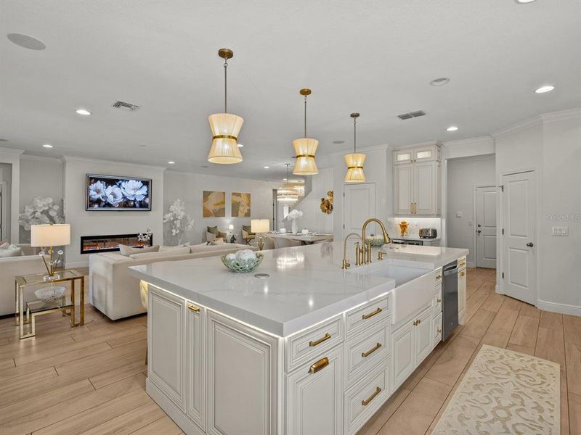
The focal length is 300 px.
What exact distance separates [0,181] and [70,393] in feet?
22.1

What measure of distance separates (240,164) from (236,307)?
7.07 meters

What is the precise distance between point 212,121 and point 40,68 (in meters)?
1.85

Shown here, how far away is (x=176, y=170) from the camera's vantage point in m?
9.32

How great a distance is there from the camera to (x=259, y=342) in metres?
1.34

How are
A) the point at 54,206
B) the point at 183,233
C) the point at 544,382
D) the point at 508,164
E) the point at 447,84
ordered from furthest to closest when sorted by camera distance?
1. the point at 183,233
2. the point at 54,206
3. the point at 508,164
4. the point at 447,84
5. the point at 544,382

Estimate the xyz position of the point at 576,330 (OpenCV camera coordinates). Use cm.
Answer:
(330, 131, 345)

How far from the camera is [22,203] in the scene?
7047 mm

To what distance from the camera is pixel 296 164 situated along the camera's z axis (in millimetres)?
3133

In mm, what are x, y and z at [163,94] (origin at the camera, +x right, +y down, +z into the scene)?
(-1419, -1371, 3326)

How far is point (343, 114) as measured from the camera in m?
4.03

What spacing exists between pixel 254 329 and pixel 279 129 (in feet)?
12.6

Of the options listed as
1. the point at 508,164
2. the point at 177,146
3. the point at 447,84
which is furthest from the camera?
the point at 177,146

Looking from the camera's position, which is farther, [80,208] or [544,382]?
[80,208]

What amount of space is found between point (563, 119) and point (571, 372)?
3.26 metres

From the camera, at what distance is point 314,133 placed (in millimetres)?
4945

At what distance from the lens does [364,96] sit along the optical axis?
339cm

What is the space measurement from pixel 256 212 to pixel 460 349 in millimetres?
9550

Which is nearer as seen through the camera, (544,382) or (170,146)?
(544,382)

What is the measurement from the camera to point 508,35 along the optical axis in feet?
7.29

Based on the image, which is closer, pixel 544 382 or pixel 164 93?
pixel 544 382

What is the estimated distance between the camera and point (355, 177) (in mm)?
4027

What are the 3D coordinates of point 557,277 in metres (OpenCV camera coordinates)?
(3.68, 0.83, 4.12)
